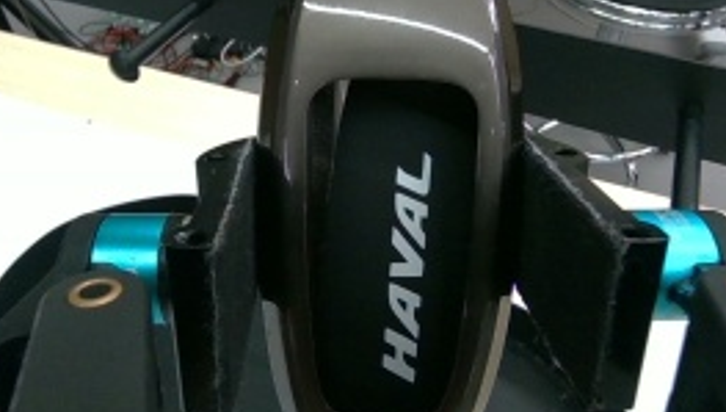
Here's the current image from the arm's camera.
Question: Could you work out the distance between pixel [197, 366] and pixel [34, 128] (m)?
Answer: 0.384 m

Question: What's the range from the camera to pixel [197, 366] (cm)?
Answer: 7.0 cm

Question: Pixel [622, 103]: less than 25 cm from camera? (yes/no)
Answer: yes

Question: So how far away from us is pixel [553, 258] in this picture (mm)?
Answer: 79 mm

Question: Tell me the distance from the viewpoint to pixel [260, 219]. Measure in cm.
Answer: 8.3 cm

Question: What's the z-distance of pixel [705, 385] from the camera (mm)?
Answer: 67 mm

